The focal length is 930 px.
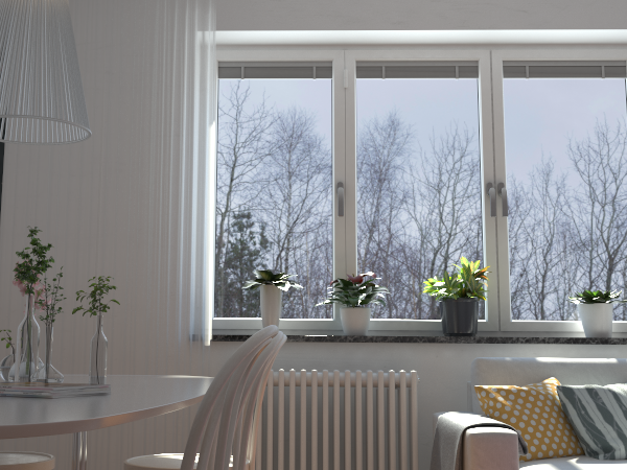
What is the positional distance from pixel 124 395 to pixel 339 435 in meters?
2.29

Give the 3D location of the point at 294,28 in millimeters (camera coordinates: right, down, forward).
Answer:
(-97, -1034, 4603)

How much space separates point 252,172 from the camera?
15.7ft

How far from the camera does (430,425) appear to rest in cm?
438

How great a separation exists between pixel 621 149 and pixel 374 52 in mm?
1356

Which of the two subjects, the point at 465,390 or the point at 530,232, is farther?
the point at 530,232

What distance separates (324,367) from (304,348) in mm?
128

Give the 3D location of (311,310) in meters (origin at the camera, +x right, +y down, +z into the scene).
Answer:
(-0.01, 0.38, 4.69)

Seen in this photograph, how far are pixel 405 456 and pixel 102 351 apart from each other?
206cm

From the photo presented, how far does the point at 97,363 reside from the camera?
2.44 metres

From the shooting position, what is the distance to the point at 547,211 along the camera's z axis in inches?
188

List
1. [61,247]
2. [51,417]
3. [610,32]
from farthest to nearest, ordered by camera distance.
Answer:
[610,32] > [61,247] > [51,417]

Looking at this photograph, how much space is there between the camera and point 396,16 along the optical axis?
4.62 metres

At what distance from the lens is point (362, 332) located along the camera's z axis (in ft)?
14.7

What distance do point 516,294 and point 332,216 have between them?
997 mm

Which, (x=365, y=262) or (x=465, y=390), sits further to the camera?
(x=365, y=262)

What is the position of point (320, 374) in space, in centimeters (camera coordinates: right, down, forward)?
(3, 63, 423)

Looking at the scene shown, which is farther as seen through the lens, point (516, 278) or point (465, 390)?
point (516, 278)

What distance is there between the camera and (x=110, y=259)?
173 inches

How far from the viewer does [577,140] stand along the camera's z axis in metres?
4.82

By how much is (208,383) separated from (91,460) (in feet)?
6.17

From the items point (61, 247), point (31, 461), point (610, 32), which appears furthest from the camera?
point (610, 32)

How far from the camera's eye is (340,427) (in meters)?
4.38
